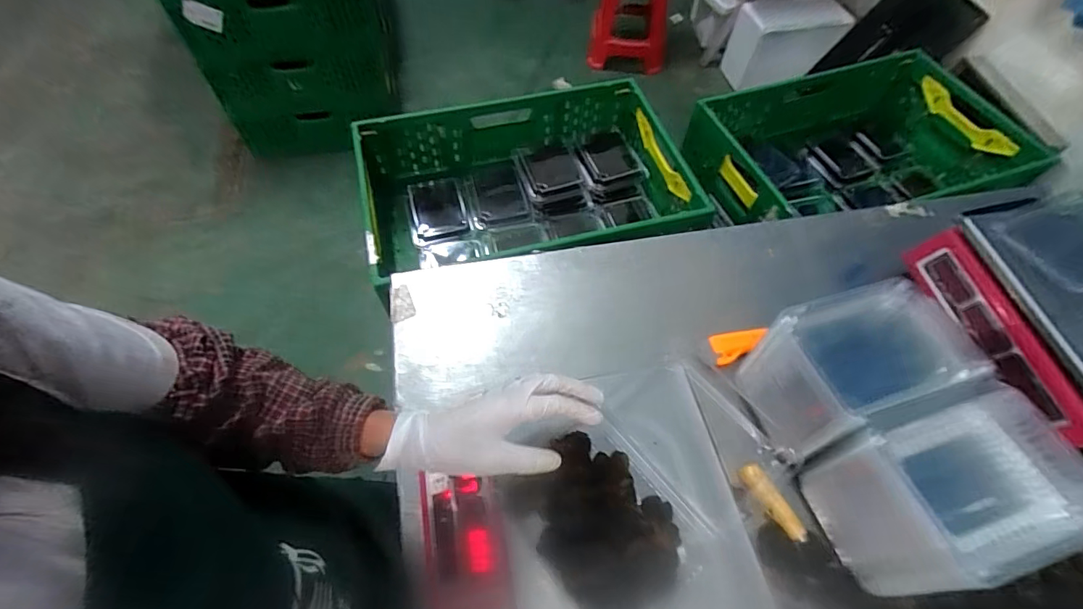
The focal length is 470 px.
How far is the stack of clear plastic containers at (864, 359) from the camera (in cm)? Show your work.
Edge pixels: (752, 410), (953, 318)
Real size ~ 25.5 cm
Size in pixels = sqrt((953 - 752)**2 + (410 - 318)**2) = 221 px
Distance from the camera = focal length * real size / size in pixels = 470 * 25.5 / 221 = 54.2 cm
